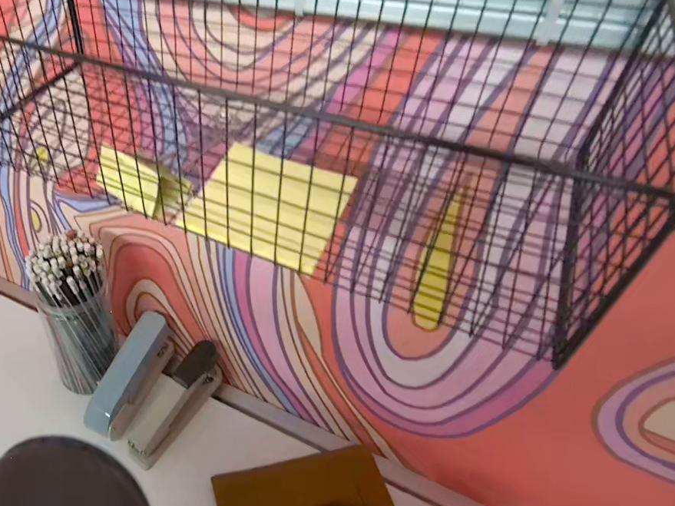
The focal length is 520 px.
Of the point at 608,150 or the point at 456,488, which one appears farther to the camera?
the point at 456,488

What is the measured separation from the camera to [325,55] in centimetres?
41.0

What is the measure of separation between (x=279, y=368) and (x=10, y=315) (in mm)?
400

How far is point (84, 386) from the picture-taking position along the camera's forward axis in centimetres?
57.9

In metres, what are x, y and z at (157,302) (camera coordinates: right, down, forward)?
(-0.227, 0.060, 0.627)

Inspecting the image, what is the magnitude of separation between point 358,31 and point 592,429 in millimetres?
375

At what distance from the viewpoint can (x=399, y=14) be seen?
1.105 feet

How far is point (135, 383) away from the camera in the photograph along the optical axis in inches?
22.35

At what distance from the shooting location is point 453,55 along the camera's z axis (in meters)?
0.388

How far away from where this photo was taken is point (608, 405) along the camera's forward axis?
0.518m

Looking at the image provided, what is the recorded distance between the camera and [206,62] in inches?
17.14

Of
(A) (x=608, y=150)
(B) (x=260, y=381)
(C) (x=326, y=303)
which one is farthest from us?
(B) (x=260, y=381)

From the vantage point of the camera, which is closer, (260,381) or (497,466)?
(497,466)

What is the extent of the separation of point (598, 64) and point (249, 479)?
447mm

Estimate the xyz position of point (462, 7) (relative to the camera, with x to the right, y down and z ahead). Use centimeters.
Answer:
(6.2, -12.6, 32.8)

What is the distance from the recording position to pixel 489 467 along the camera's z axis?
0.601 metres

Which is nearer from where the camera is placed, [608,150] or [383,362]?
[608,150]

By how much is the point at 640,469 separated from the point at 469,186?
0.287 metres

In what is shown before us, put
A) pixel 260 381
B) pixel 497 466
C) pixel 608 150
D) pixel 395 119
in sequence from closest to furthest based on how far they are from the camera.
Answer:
pixel 608 150
pixel 395 119
pixel 497 466
pixel 260 381

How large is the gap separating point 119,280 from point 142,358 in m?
0.110

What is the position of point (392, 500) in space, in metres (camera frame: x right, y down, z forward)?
(0.049, 0.239, 0.579)

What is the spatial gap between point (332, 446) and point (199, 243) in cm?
27.0

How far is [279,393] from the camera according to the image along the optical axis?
64.6 cm
